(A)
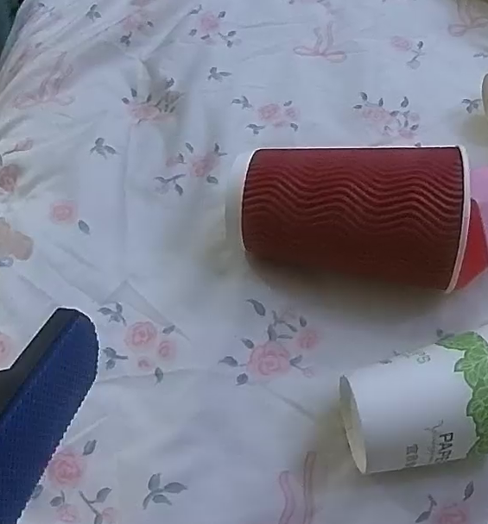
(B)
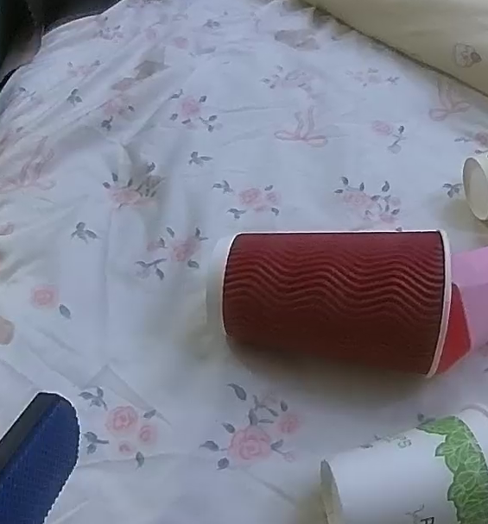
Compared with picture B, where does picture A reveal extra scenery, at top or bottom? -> bottom
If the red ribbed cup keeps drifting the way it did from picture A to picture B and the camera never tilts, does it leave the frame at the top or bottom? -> bottom
